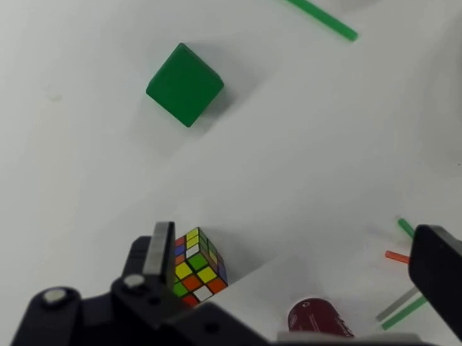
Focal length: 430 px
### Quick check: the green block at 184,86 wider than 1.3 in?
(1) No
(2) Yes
(2)

